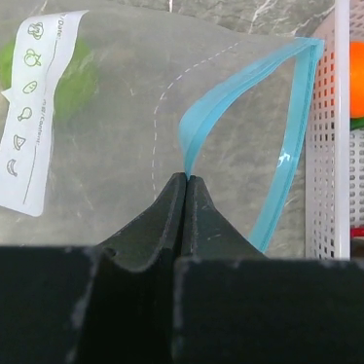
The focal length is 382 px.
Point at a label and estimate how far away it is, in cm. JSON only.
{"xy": [36, 111], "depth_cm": 29.4}
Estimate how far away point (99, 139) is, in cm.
34.3
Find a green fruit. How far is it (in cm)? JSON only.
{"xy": [74, 80], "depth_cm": 33.5}
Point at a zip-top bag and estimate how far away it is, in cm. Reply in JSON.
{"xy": [139, 97], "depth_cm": 35.7}
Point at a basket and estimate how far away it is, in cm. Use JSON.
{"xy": [328, 97], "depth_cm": 34.6}
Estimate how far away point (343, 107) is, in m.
0.308
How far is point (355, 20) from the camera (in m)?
0.394
